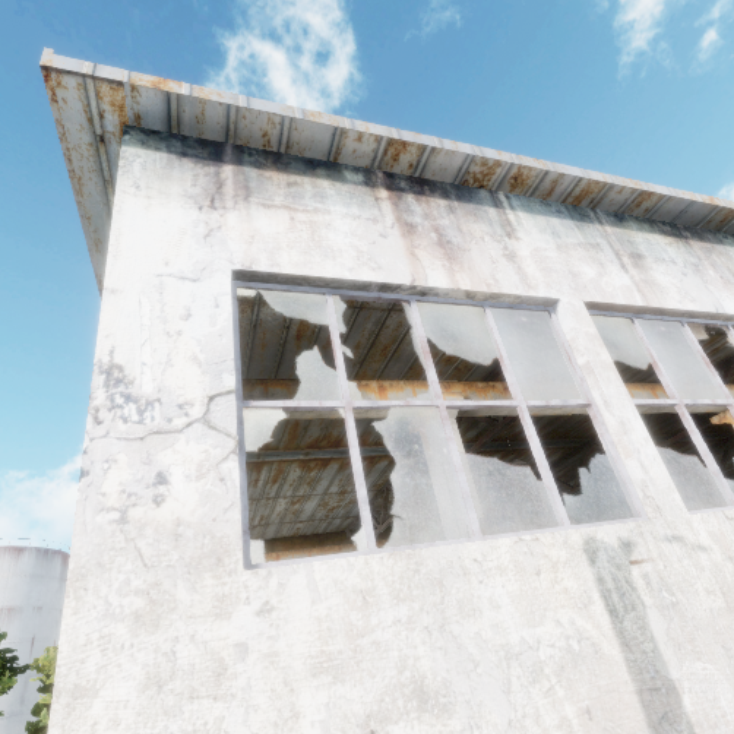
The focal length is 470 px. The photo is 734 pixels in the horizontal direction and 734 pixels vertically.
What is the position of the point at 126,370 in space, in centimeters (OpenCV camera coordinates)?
(-178, 3, 348)

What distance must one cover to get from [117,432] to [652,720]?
169 inches

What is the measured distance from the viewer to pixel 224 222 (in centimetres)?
463

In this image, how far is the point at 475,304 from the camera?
210 inches

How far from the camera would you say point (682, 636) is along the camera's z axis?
11.8ft

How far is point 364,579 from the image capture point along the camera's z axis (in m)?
3.13

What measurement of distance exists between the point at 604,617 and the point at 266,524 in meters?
16.9

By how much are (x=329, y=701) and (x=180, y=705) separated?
0.84m

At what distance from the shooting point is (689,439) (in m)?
19.3

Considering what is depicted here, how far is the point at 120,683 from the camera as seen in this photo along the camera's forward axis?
245cm

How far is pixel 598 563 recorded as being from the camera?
3744 millimetres

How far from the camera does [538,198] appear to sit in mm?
6739

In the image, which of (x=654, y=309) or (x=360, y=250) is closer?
(x=360, y=250)

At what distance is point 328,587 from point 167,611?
0.99 m

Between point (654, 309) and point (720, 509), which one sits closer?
point (720, 509)

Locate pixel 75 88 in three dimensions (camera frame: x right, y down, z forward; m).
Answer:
(-2.77, -2.63, 4.65)

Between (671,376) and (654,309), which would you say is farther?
(671,376)

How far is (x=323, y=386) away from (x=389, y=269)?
292cm

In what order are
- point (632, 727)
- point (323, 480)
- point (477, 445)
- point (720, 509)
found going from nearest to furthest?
point (632, 727)
point (720, 509)
point (477, 445)
point (323, 480)

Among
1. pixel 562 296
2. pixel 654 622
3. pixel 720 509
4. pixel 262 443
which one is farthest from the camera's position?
pixel 262 443

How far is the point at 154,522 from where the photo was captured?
9.69 ft

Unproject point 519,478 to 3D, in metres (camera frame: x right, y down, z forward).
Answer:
(6.52, 4.81, 19.67)

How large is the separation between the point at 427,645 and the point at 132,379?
9.20ft
